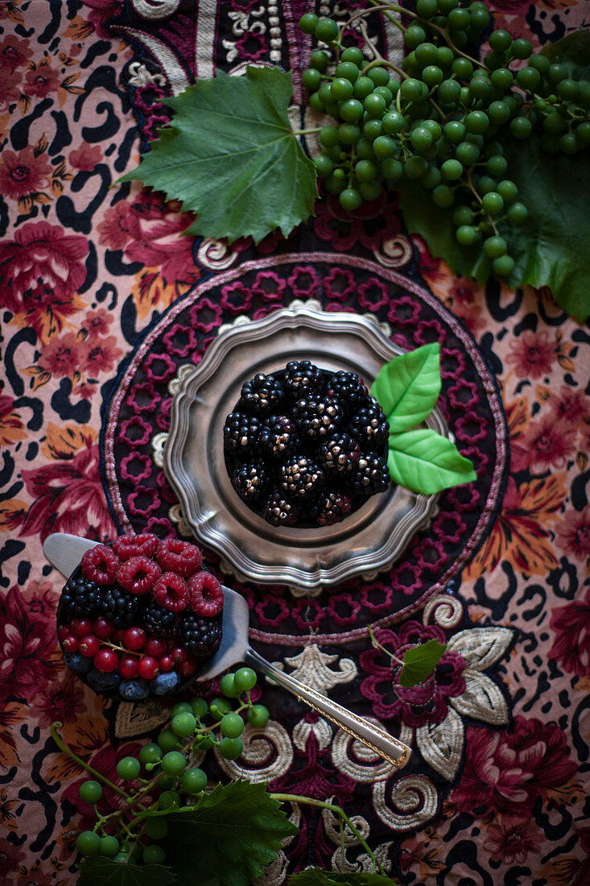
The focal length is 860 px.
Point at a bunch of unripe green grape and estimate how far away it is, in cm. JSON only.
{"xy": [170, 772], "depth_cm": 42.1}
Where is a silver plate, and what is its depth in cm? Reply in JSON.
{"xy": [212, 478], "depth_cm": 46.3}
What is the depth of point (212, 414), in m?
0.466
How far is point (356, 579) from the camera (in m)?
0.470
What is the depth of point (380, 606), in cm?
46.8
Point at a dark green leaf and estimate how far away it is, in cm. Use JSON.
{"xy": [233, 156], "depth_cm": 47.4}
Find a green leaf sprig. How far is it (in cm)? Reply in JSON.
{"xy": [410, 409], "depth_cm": 46.0}
